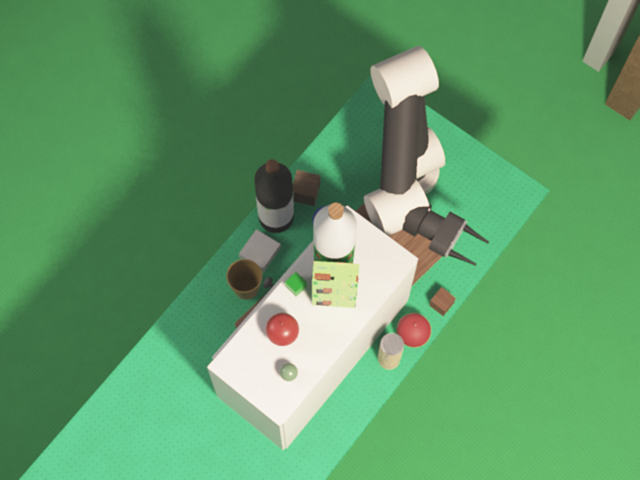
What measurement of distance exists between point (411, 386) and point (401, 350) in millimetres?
753

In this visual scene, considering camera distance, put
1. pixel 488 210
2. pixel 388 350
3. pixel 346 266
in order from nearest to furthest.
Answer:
pixel 346 266, pixel 388 350, pixel 488 210

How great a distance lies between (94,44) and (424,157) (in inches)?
56.81

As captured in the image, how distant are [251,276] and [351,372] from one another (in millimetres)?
337

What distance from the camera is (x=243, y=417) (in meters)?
2.730

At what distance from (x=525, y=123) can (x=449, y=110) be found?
24.1 cm

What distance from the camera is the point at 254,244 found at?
287.0 centimetres

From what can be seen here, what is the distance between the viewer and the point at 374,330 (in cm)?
269.2

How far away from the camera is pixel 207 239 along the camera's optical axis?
11.672ft

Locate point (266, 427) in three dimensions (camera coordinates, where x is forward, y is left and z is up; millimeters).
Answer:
(2608, 118, -416)

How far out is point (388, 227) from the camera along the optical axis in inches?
105.49

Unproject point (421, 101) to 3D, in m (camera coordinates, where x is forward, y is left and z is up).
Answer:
(2.675, -0.230, 0.315)

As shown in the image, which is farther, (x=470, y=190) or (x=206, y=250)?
(x=206, y=250)

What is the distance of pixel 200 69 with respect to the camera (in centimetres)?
376.3

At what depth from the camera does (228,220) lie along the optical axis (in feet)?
11.745

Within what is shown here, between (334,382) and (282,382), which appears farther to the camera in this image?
(334,382)

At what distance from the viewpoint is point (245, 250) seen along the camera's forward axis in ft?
9.397
